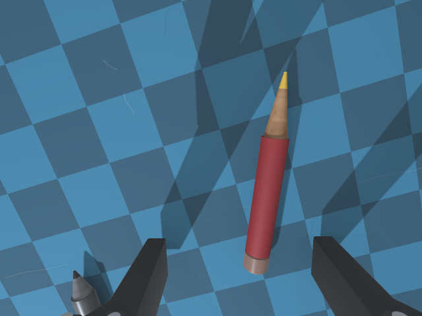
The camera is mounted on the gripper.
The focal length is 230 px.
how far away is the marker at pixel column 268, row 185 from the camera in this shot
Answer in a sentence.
Looking through the camera, the marker at pixel column 268, row 185 is about 11.0 cm away.
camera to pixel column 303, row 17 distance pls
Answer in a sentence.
Relative to the camera, pixel column 303, row 17 sits at a depth of 10.6 cm.
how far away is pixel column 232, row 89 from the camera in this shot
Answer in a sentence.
The camera is separated from pixel column 232, row 89 by 11.3 cm.
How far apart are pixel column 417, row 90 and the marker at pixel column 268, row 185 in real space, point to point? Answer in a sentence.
The marker at pixel column 268, row 185 lies at a distance from pixel column 417, row 90 of about 8.5 cm.
